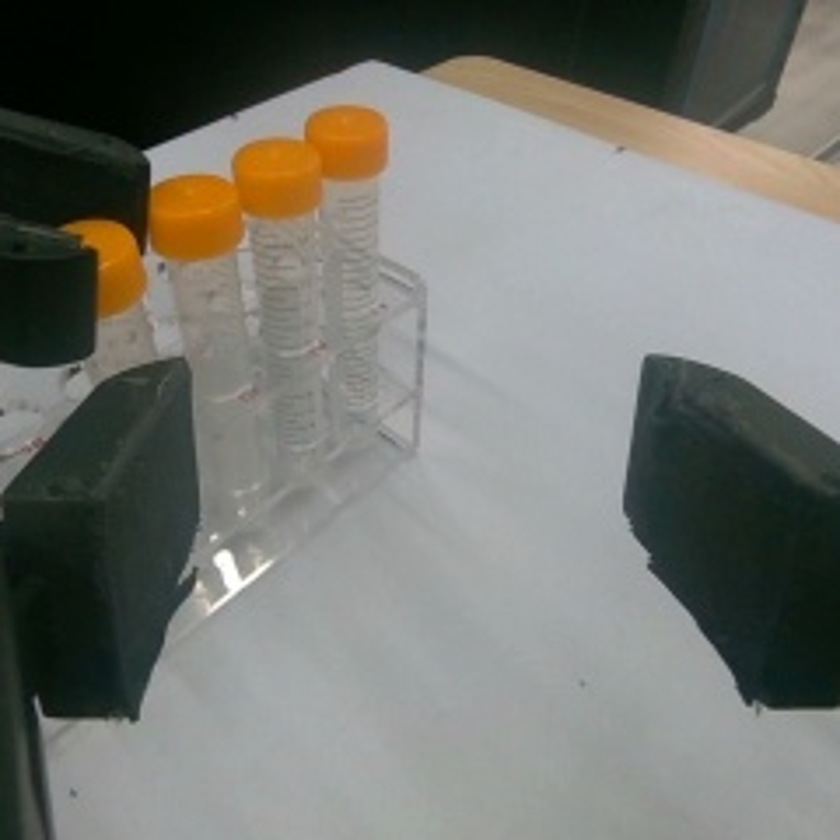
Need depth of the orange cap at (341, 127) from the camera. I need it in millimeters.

Roughly 185mm

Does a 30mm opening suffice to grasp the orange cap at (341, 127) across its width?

Yes

